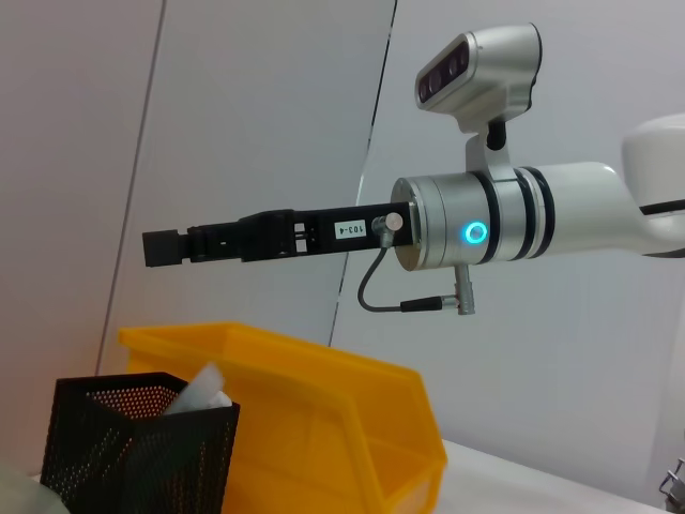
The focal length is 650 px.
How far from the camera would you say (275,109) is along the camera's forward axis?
66.6 cm

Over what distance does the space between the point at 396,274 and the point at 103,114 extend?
1.533ft

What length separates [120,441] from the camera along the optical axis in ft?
1.031

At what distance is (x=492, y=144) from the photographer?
0.385 metres

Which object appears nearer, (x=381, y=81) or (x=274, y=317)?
(x=274, y=317)

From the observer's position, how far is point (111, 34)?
470mm

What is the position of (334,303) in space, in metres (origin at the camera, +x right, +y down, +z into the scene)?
(-0.001, 0.059, 0.877)

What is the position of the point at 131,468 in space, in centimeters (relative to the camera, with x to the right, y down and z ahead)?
(-9.7, 9.9, 31.2)

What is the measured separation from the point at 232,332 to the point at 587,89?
50.8 centimetres

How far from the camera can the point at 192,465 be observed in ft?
1.124

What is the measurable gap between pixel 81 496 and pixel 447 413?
1.854 ft

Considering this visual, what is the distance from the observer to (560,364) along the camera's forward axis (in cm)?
76.9

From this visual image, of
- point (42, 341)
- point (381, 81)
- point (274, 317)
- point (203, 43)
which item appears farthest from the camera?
point (381, 81)

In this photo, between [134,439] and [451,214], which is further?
[451,214]

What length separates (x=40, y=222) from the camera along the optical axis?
446mm

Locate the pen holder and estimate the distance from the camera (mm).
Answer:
(139, 455), 315 mm

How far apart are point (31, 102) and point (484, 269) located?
21.70 inches

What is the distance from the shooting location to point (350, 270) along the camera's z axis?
877mm
